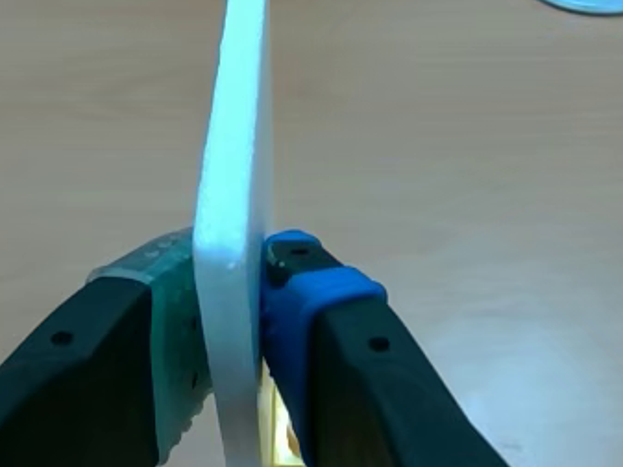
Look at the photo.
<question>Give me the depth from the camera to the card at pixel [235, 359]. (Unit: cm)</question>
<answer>9.7 cm.</answer>
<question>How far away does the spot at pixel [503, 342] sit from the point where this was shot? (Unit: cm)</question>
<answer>25.1 cm.</answer>
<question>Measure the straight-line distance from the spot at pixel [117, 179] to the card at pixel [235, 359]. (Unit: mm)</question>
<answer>230 mm.</answer>
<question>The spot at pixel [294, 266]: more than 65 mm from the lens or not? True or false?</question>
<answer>True.</answer>
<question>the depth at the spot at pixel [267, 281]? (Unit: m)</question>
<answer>0.108 m.</answer>
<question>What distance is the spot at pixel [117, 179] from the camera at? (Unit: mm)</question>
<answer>311 mm.</answer>
